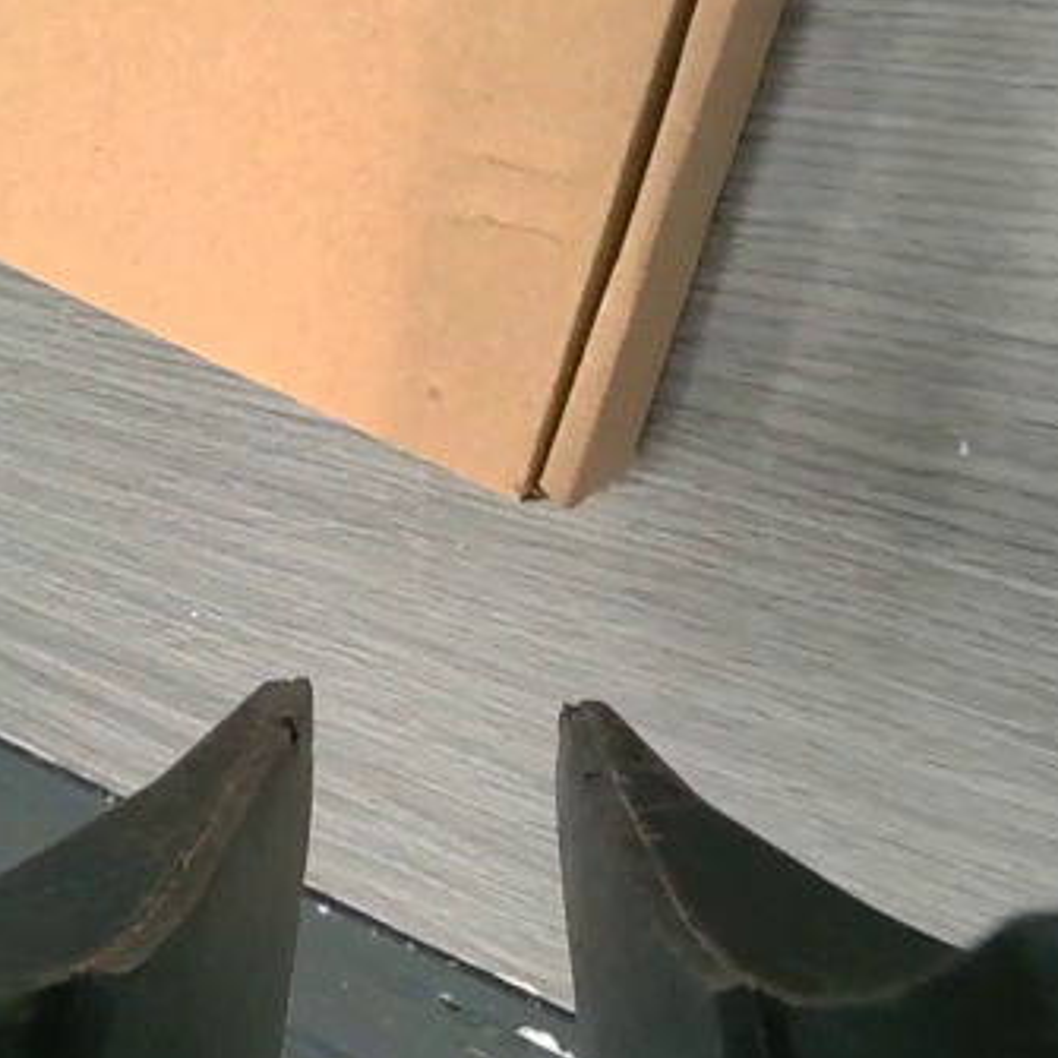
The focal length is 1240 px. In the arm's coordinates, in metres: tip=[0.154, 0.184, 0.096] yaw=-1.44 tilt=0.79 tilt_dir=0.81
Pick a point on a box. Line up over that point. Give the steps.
Box: pixel (361, 102)
Where the gripper would land: (691, 560)
Gap right in the image ~ -0.044 m
Gap up in the image ~ 0.074 m
Image right, in the arm's axes = (cos(yaw), sin(yaw)) = (cos(-1.44), sin(-1.44)) = (0.130, -0.991)
Image up, in the arm's axes = (-sin(yaw), cos(yaw)) = (0.991, 0.130)
Move = gap right * image right + gap up * image up = -0.044 * (0.130, -0.991) + 0.074 * (0.991, 0.130) = (0.068, 0.053) m
New position = tip + move = (0.154, 0.184) + (0.068, 0.053) = (0.222, 0.237) m
Length of the move = sqrt(0.068**2 + 0.053**2) = 0.086 m
Lined up to begin with (within 0.02 m)? 0.086 >= 0.02, so no
